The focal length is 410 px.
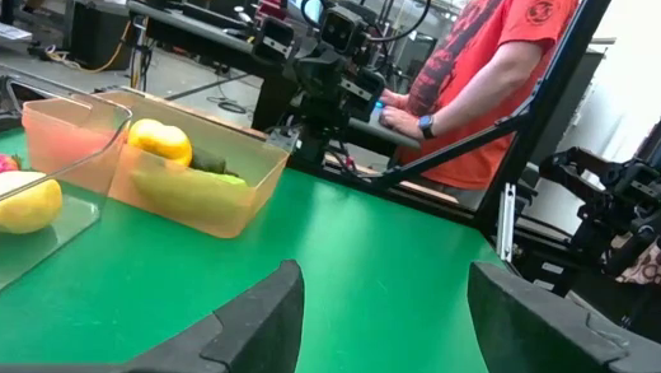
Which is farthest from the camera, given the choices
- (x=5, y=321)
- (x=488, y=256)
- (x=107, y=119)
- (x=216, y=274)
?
(x=488, y=256)

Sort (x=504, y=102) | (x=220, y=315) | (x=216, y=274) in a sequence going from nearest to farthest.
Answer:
(x=220, y=315)
(x=216, y=274)
(x=504, y=102)

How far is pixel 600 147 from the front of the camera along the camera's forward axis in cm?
362.9

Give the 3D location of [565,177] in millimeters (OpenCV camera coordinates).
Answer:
(424, -16, 722)

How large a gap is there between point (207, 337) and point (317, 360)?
11.52 inches

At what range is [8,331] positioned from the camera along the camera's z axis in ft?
0.88

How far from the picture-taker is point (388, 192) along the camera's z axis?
0.79 m

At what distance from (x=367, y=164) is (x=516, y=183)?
0.30 m

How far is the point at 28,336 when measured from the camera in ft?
0.89

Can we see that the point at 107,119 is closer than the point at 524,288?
No

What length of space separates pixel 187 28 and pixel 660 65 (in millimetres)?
3854

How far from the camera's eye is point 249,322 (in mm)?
71

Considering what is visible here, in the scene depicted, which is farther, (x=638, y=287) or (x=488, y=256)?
(x=638, y=287)

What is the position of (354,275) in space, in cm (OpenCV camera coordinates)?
(2.8, 10.5, 48.1)

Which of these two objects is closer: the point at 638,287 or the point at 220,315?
the point at 220,315

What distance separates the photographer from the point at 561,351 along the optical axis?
6.3cm

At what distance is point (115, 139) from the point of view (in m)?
0.41

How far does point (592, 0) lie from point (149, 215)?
2.407ft

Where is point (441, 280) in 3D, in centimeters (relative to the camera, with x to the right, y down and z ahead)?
(14.9, 12.6, 53.9)

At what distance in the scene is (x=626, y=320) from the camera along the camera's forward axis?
8.565 ft

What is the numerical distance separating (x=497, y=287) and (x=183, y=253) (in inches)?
14.69

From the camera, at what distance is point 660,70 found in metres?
3.27
